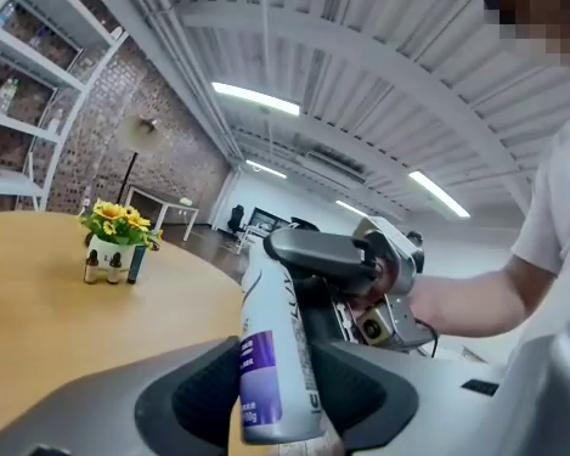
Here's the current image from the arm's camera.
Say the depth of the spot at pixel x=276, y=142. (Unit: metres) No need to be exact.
4.4 meters
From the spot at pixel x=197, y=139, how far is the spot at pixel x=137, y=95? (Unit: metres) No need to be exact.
1.9 meters
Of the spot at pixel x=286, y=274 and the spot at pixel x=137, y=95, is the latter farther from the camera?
yep
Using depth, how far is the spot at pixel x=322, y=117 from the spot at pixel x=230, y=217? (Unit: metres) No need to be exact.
3.8 meters
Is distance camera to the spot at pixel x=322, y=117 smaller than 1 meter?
nope
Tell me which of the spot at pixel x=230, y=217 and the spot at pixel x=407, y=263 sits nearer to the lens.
the spot at pixel x=407, y=263
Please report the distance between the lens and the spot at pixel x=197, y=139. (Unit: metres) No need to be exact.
3.6 meters
